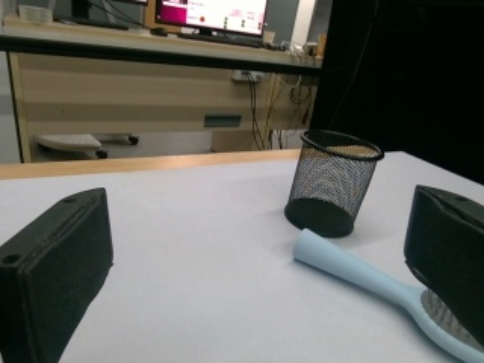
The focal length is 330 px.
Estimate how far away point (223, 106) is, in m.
1.624
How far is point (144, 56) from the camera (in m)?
1.074
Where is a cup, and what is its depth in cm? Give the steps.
Location: (338, 161)
Endpoints: (296, 172), (363, 195)
Size in the image = √((363 - 296)² + (195 - 172)²) = 71 px
True size ≈ 7.5 cm
Distance = focal length × true size / size in the image = 330 × 7.5 / 71 = 34.9 cm
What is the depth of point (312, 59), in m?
1.644
